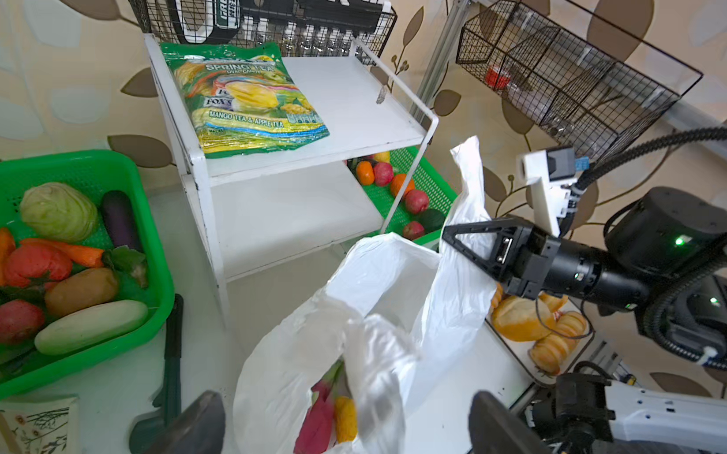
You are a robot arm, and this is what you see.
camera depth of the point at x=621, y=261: 0.299 meters
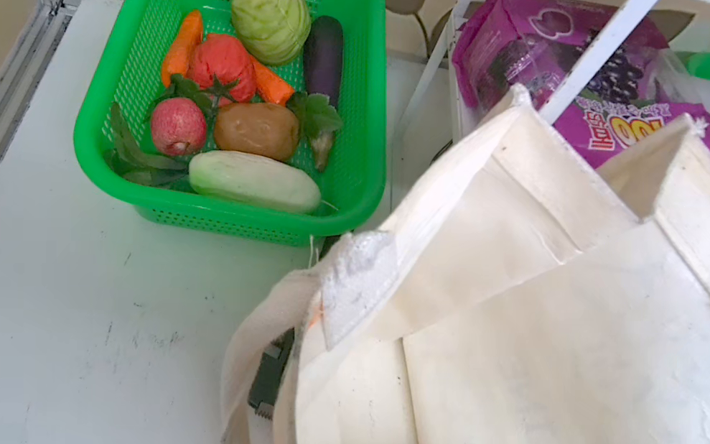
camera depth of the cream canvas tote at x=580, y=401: 0.318 meters
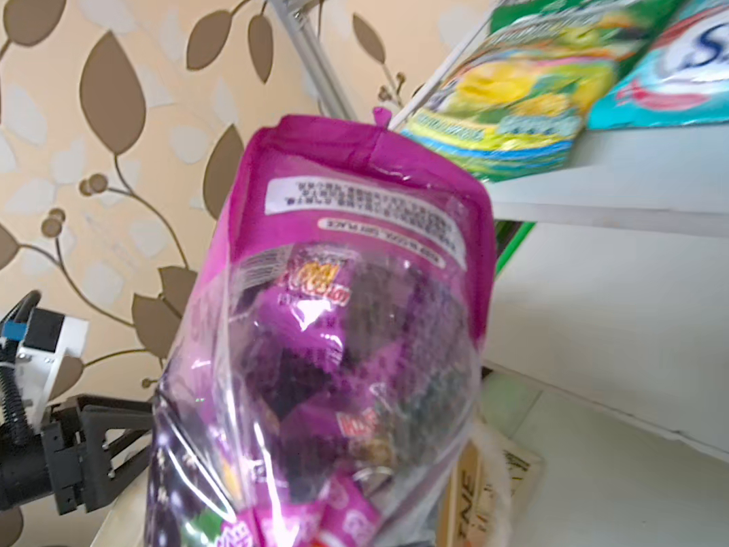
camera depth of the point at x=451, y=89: 0.323 meters
